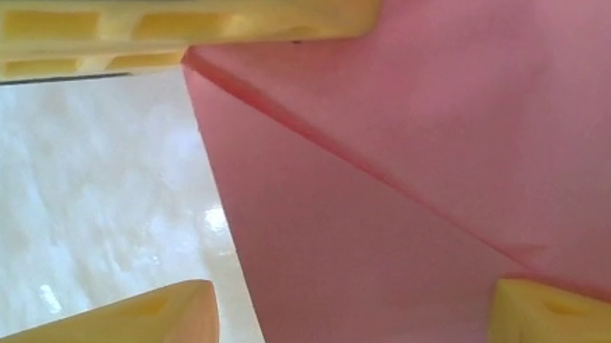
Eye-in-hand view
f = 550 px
To bring the fingertips to the paper at <576, 36>, the gripper must move 1.3 inches to the right, 1.8 inches up and 0.4 inches forward.
